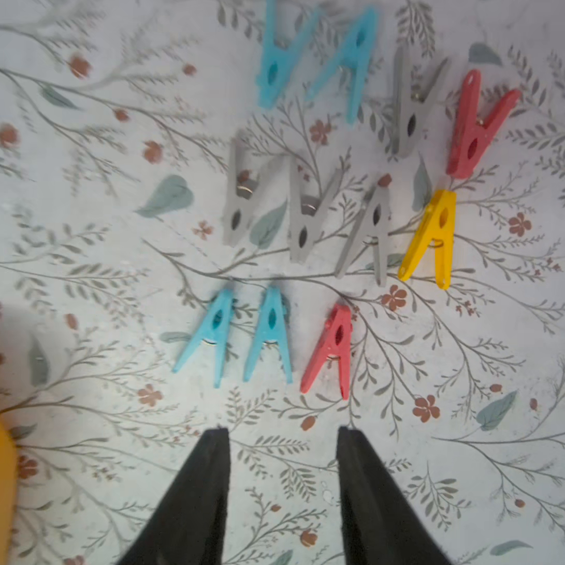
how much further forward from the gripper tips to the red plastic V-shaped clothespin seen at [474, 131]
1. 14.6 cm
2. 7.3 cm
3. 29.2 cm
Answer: 1
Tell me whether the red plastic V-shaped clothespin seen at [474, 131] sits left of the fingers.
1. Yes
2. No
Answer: 2
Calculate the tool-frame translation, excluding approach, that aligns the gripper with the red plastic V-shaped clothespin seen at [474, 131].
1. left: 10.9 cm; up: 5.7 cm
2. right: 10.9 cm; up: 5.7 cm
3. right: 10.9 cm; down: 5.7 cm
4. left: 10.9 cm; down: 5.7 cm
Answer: 2
